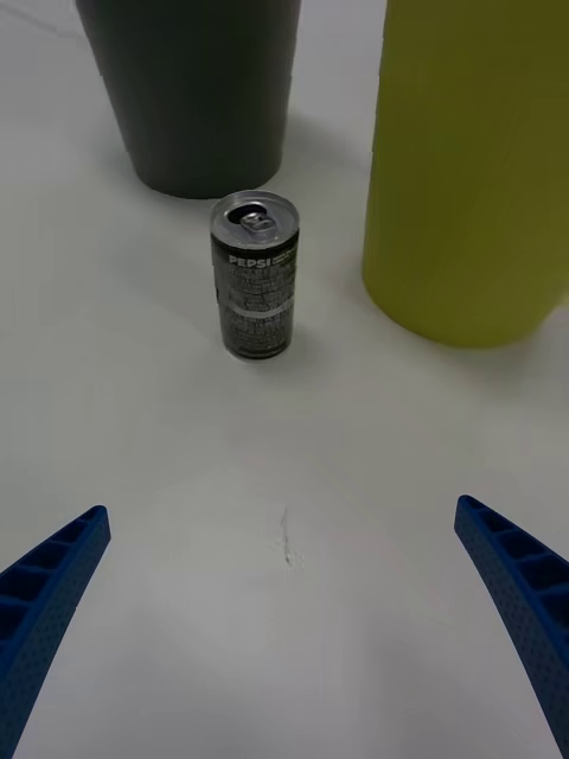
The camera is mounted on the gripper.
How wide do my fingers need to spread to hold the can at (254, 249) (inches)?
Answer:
1.9 in
